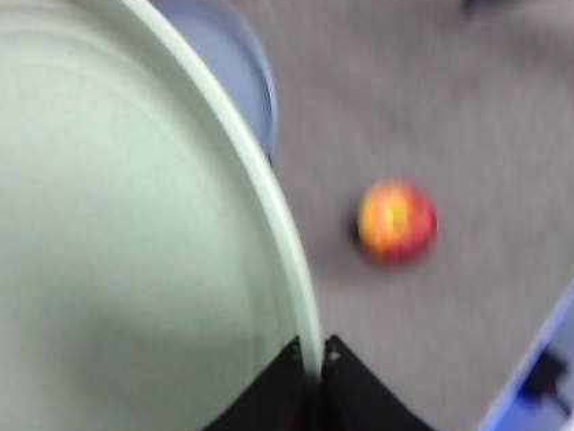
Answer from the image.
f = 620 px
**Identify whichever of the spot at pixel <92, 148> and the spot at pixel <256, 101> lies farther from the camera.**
The spot at pixel <256, 101>

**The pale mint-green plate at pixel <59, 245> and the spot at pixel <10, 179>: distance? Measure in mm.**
21 millimetres

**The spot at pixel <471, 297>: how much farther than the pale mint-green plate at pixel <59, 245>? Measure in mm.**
393 millimetres

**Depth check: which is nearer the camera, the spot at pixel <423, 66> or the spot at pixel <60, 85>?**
The spot at pixel <60, 85>

